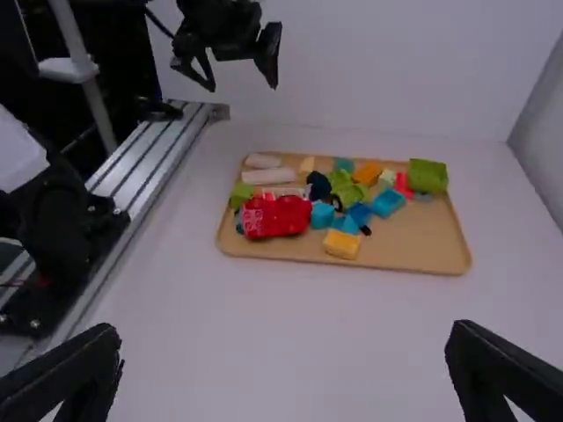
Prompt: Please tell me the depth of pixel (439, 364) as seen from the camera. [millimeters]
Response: 398

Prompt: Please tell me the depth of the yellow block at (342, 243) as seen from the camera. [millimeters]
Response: 499

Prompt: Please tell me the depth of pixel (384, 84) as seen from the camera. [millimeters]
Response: 714

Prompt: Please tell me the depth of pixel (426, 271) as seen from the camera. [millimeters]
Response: 490

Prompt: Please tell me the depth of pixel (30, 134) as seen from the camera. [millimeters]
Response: 332

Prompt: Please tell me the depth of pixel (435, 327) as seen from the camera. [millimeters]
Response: 431

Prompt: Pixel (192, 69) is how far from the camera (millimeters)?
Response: 460

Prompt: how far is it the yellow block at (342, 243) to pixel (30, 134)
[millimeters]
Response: 390

